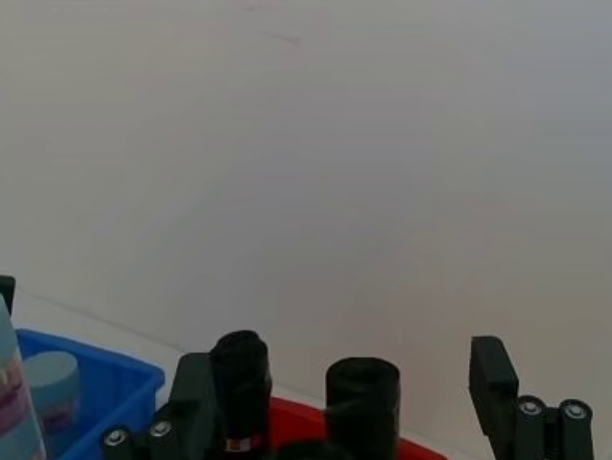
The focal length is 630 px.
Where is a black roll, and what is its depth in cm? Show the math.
Position in the image: (364, 387)
Opposite edges: (325, 421), (397, 424)
Apparent size = √((397 - 325)² + (424 - 421)²) = 72 px
True size ≈ 4.5 cm
Distance = focal length · true size / apparent size = 630 · 4.5 / 72 = 39.4 cm
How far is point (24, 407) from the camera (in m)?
0.26
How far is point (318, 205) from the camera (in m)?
0.56
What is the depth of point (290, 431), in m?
0.50
